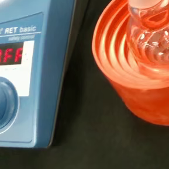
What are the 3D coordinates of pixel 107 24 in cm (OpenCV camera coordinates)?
(1.6, -4.1, 24.5)

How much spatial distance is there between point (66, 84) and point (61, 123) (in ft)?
0.116

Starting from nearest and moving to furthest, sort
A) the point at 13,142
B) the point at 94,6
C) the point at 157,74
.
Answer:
the point at 157,74 < the point at 13,142 < the point at 94,6

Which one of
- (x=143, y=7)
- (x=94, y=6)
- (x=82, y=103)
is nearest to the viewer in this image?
(x=143, y=7)

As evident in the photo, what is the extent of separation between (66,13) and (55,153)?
10.4cm

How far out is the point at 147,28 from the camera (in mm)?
208

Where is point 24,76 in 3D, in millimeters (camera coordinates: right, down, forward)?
(-41, -5, 253)

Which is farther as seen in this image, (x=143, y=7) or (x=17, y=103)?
(x=17, y=103)

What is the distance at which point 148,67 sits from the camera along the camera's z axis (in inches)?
9.00

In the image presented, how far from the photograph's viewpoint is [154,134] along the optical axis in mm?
232

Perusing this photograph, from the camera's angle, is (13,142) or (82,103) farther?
(82,103)

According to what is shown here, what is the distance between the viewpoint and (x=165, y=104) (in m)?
0.208

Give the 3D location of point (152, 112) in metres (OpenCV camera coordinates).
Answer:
(0.043, 0.018, 0.222)

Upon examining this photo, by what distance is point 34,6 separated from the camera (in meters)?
0.263

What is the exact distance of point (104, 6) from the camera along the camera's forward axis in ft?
1.051

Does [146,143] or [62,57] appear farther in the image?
[62,57]

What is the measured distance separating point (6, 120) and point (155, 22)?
121 millimetres

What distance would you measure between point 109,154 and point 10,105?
75 mm

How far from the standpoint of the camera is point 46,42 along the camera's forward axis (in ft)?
0.829

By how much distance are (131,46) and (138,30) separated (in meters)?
0.014

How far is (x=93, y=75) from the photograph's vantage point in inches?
11.12

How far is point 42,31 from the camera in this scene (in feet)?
0.833

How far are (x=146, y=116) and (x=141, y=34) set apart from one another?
56mm
